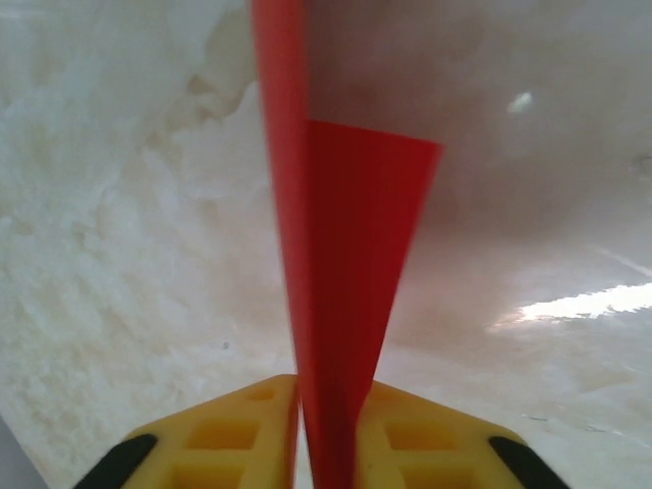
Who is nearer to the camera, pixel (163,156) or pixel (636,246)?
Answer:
pixel (636,246)
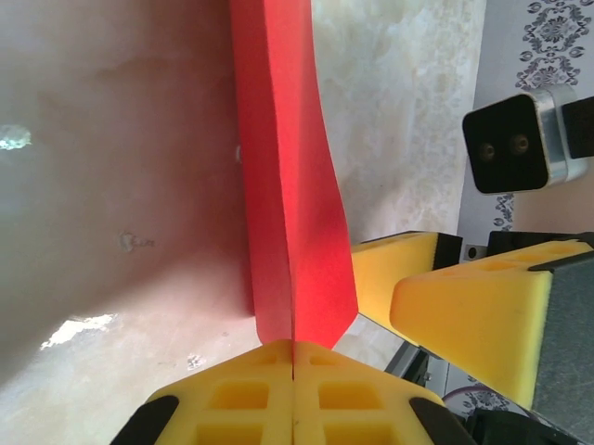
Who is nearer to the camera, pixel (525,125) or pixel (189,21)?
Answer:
pixel (189,21)
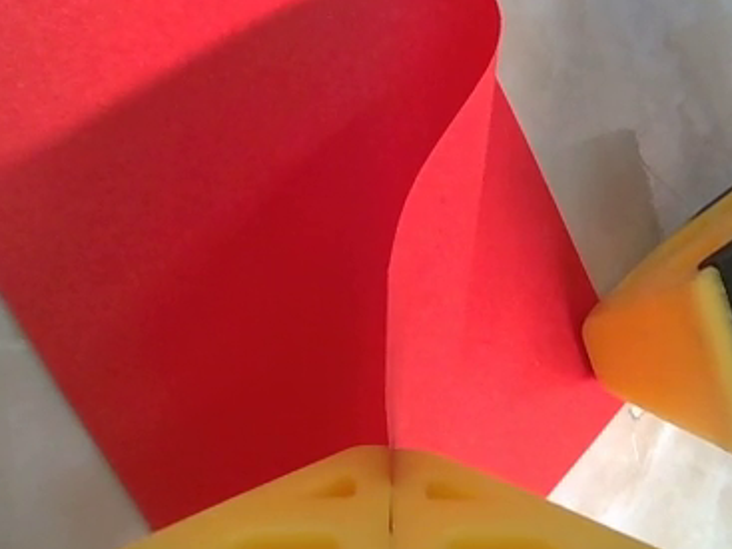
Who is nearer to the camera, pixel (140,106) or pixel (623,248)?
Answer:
pixel (140,106)
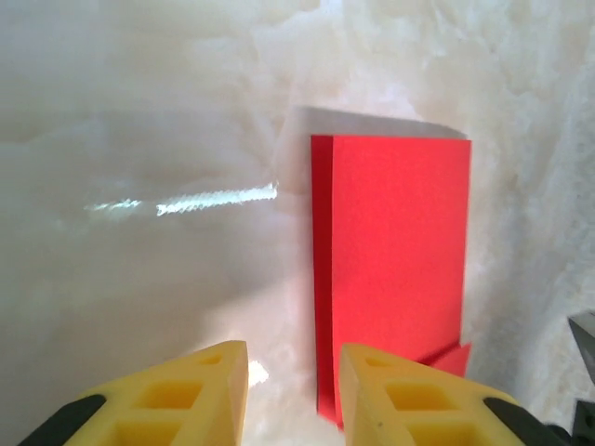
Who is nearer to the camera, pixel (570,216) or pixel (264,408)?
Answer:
pixel (264,408)
